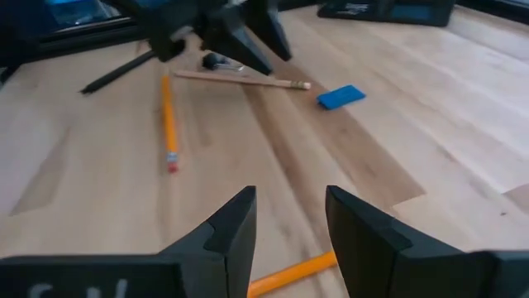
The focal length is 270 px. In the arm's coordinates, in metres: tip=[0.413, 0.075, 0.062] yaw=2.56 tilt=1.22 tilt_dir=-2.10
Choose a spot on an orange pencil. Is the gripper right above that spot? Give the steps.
Orange pencil: pixel (291, 276)
Where the gripper would land: (306, 271)
Gap right in the image: about -0.009 m
Gap up in the image: about -0.003 m
Image right, in the arm's axes = (cos(yaw), sin(yaw)) = (cos(2.56), sin(2.56)) = (-0.836, 0.549)
Image up, in the arm's axes = (-sin(yaw), cos(yaw)) = (-0.549, -0.836)
Move = gap right * image right + gap up * image up = -0.009 * (-0.836, 0.549) + (-0.003) * (-0.549, -0.836) = (0.009, -0.002) m
Target = tip + move = (0.413, 0.075) + (0.009, -0.002) = (0.422, 0.073) m
Distance to move = sqrt(0.009^2 + (-0.002)^2) = 0.009 m
Lined up (within 0.02 m)? 0.009 < 0.02, so yes
